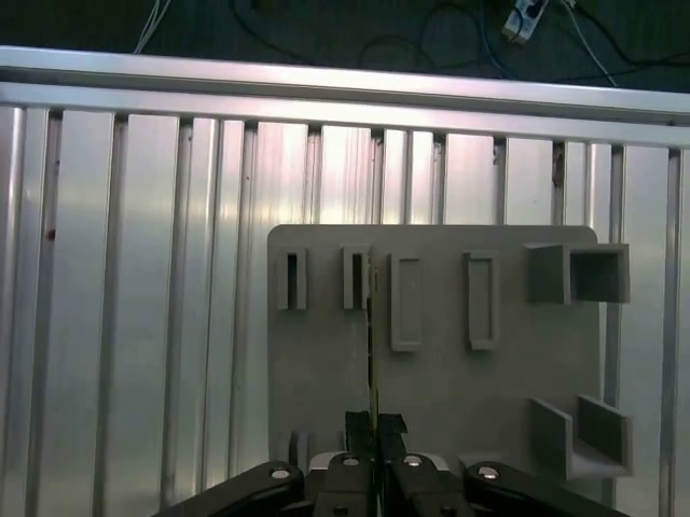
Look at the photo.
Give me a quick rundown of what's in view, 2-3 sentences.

A black gripper at the bottom edge points at a grey board with several raised holders on it. The board sits on a shiny, grooved metal table. Past the table edge there's a dark floor with loose cables and a white power strip.

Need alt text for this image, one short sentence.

Wrist-camera view of a black gripper over a grey fixture board on a grooved metal table.

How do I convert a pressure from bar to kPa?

Multiply the value in bar by 100 to get kPa.

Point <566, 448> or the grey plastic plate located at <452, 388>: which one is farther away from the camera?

The grey plastic plate located at <452, 388> is the more distant one.

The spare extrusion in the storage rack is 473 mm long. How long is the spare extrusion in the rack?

The spare extrusion is 473 mm long.

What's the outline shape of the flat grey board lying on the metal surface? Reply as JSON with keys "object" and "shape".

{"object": "flat grey board", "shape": "rounded rectangle"}

